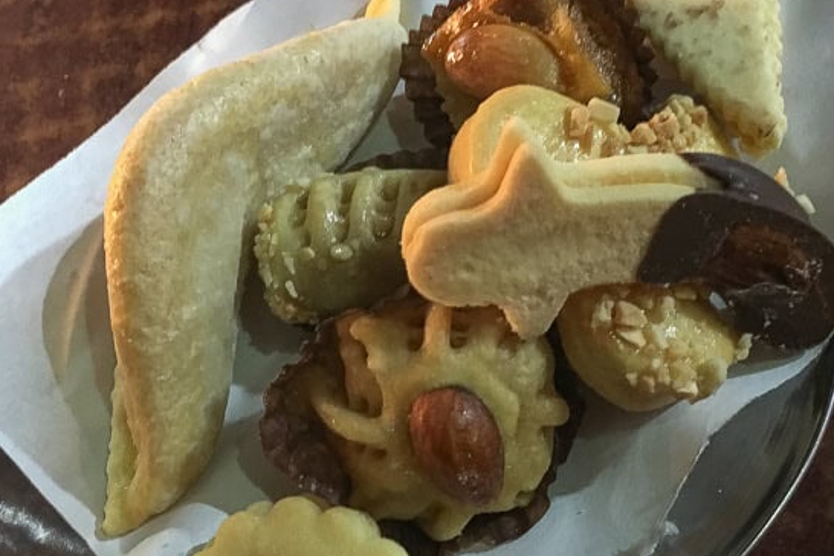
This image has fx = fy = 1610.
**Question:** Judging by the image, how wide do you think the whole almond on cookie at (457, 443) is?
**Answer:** I'd say 1.5cm.

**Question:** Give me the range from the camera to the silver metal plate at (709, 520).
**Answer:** I'd say 29.1cm.

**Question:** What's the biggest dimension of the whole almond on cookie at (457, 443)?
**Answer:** It's 2.1cm long.

